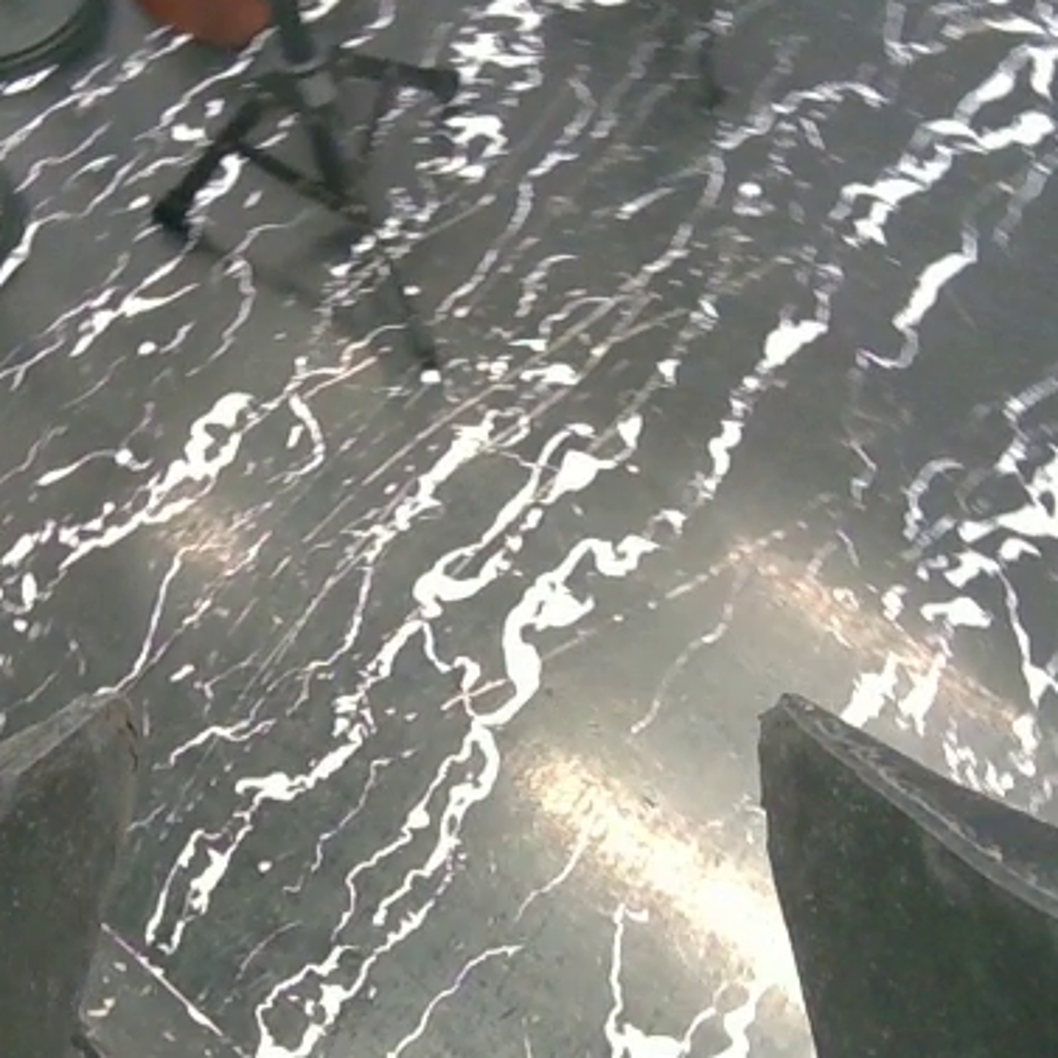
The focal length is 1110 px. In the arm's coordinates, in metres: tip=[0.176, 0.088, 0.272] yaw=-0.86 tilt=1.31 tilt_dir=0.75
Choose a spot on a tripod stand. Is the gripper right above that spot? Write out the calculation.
Tripod stand: at (304, 85)
Spot straight below the gripper: (547, 948)
Offset right in the image ≈ -0.081 m
Offset up in the image ≈ 0.317 m
Image right, in the arm's axes = (cos(yaw), sin(yaw)) = (cos(-0.86), sin(-0.86)) = (0.652, -0.758)
Image up, in the arm's axes = (-sin(yaw), cos(yaw)) = (0.758, 0.652)
Move = offset right × image right + offset up × image up = -0.081 × (0.652, -0.758) + 0.317 × (0.758, 0.652) = (0.187, 0.268) m
Goal = tip + move = (0.176, 0.088) + (0.187, 0.268) = (0.363, 0.356) m
Length of the move = √(0.187² + 0.268²) = 0.327 m
Lined up (within 0.02 m)? 0.327 ≥ 0.02, so no
